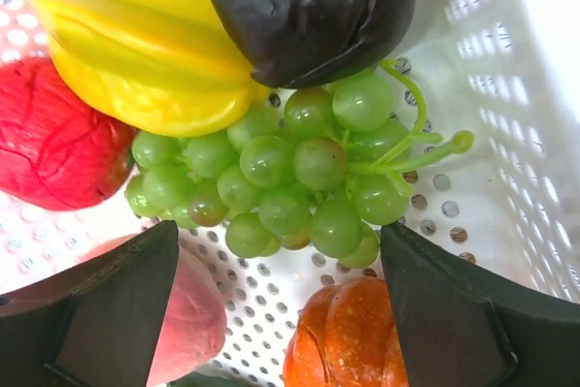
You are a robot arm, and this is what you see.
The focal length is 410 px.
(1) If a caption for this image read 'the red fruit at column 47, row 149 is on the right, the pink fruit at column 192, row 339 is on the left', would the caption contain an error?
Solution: yes
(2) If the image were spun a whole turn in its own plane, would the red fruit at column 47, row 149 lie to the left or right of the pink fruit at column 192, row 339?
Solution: left
